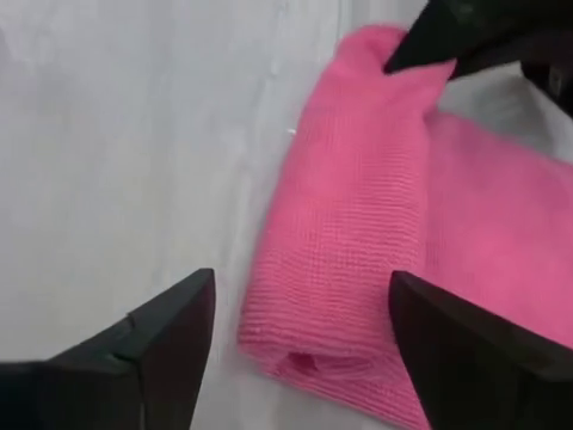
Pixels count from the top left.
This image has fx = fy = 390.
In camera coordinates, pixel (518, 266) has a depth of 6.8 in.
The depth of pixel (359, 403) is 5.3 in.
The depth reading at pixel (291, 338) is 4.5 in.
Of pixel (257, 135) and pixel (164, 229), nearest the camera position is pixel (164, 229).
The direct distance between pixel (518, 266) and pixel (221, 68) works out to 6.7 in.
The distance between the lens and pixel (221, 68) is 7.8 in.
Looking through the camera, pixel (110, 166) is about 6.3 in away.
